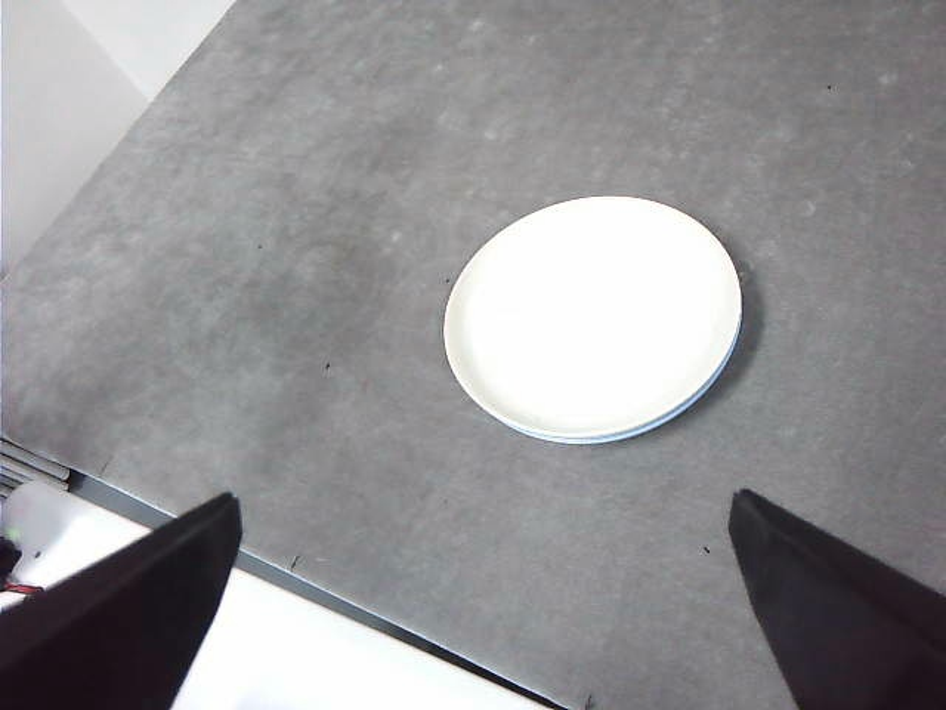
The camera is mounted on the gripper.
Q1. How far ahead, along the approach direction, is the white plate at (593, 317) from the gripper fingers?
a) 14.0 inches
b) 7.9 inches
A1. a

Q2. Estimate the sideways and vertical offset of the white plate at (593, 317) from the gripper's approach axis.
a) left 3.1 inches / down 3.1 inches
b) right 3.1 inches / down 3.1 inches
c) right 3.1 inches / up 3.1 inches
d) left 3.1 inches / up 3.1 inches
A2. b

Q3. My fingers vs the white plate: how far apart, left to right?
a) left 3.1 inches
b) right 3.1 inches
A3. b

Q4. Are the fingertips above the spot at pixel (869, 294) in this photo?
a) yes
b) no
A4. b

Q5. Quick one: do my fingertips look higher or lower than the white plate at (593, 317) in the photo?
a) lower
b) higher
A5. a

